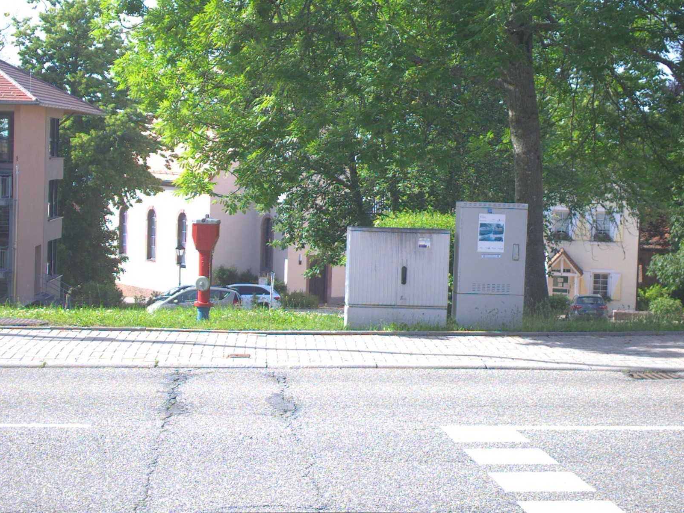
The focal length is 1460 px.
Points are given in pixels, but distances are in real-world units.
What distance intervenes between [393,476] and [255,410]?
8.63 ft

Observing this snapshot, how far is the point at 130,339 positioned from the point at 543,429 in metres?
5.91

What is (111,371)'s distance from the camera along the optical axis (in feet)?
42.9

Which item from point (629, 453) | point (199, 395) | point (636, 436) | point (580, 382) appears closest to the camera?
point (629, 453)

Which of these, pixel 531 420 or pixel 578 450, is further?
pixel 531 420

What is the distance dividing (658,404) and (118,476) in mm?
4972

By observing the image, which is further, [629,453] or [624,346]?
[624,346]

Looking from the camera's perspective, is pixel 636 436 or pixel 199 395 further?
pixel 199 395

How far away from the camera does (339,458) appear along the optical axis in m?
9.01

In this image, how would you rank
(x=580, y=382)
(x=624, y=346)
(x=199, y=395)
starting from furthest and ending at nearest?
1. (x=624, y=346)
2. (x=580, y=382)
3. (x=199, y=395)

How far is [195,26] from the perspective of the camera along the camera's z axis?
1638 cm

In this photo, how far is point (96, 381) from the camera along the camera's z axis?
1243cm

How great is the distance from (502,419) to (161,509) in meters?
3.78

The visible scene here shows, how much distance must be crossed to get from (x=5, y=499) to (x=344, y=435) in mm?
2821

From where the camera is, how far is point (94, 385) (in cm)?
1206

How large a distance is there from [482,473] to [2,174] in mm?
62180

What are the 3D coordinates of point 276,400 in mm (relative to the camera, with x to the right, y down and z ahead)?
(-510, 1110, 11345)

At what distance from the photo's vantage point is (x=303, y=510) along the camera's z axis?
7.47 metres

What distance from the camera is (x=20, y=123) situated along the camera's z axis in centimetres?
6830

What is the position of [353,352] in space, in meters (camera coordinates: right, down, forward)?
(0.11, 0.93, 14.30)

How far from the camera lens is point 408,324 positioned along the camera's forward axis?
16.1 m

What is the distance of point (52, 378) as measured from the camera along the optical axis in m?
12.6

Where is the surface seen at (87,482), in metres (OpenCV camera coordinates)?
(-1.40, 1.24, 8.06)
